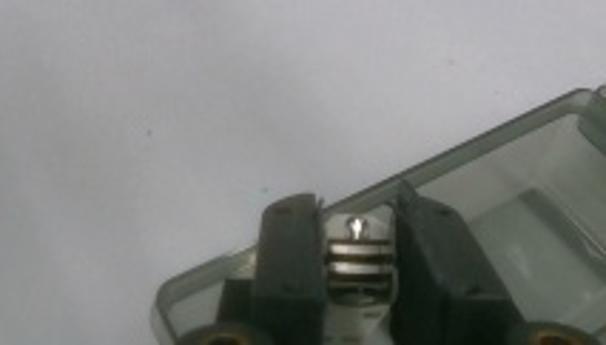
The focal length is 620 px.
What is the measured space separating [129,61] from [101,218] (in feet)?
0.228

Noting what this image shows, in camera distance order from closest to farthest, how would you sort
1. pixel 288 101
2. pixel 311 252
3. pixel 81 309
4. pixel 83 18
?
pixel 311 252 < pixel 81 309 < pixel 288 101 < pixel 83 18

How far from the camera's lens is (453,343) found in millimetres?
74

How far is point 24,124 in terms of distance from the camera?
208 millimetres

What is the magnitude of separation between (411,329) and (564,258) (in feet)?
0.383

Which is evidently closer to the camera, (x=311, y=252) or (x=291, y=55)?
(x=311, y=252)

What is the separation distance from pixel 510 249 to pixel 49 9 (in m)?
0.193

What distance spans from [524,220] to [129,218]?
0.121 meters

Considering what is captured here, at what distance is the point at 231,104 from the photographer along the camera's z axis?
0.219 metres

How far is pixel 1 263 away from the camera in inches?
6.90

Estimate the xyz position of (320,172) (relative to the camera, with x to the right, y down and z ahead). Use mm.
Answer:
(6, 0, 202)

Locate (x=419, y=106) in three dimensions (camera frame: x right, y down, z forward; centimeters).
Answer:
(4.2, -2.3, 22.3)

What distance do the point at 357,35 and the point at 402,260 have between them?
166 millimetres

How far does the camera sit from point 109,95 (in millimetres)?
218

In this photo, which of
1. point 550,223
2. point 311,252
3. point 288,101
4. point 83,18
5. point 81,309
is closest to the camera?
point 311,252

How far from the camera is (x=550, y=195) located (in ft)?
0.642

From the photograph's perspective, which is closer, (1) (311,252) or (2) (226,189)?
(1) (311,252)

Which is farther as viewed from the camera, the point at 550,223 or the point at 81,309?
the point at 550,223

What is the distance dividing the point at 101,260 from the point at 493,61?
0.527 feet

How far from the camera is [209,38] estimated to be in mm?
239

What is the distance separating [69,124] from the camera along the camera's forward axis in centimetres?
20.9

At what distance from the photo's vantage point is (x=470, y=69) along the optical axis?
0.236 m

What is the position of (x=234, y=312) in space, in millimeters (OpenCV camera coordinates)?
(-9, 19, 82)
